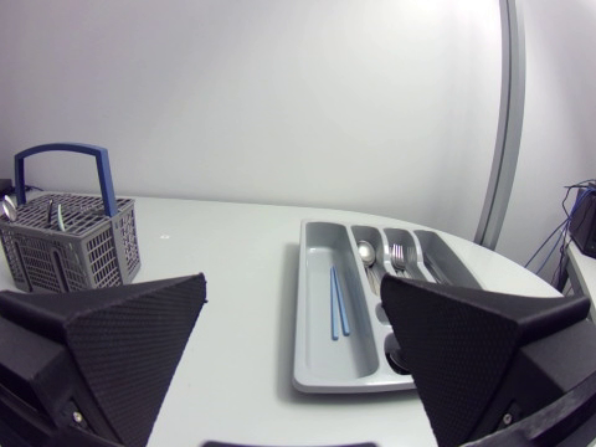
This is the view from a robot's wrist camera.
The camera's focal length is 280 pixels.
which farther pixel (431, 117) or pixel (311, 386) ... Pixel (431, 117)
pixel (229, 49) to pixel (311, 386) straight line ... 778 millimetres
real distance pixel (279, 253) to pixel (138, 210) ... 419 millimetres
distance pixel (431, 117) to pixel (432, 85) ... 102 millimetres
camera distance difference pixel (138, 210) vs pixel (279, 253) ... 136 millimetres
